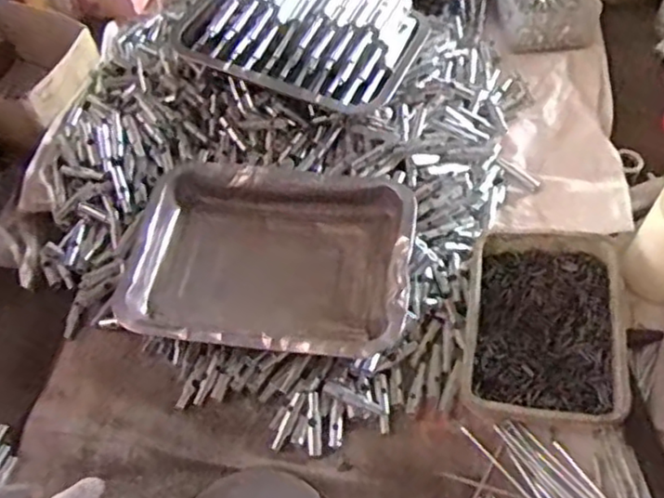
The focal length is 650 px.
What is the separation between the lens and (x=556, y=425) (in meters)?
0.536

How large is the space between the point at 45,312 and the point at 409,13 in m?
0.497

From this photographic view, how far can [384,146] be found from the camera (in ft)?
2.202

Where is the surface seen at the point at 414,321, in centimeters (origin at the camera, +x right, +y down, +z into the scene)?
(7.2, 6.3, 57.3)

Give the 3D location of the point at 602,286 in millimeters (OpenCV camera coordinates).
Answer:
(235, 33, 573)

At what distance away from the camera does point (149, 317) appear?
57.1 cm

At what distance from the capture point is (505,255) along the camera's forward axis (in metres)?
0.610

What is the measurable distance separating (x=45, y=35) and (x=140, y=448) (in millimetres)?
549

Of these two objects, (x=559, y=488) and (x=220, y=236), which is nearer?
(x=559, y=488)

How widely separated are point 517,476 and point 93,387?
1.211 ft

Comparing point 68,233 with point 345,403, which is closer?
point 345,403

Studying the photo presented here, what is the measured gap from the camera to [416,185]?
25.63 inches

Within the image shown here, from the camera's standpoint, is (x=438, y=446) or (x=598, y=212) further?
(x=598, y=212)

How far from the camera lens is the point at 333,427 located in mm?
542

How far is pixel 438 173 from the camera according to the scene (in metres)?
0.650

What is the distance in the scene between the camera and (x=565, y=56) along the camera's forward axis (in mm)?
793

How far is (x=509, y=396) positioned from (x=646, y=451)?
0.113 meters

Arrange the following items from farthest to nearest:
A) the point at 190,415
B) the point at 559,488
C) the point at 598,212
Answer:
the point at 598,212 > the point at 190,415 > the point at 559,488

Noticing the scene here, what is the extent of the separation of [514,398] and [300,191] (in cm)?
27.2

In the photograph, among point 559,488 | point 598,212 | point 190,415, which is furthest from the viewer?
point 598,212

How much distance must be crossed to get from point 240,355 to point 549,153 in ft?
1.269

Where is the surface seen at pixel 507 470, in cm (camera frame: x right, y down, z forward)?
(13.9, 17.6, 52.2)

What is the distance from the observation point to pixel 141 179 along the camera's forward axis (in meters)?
0.676
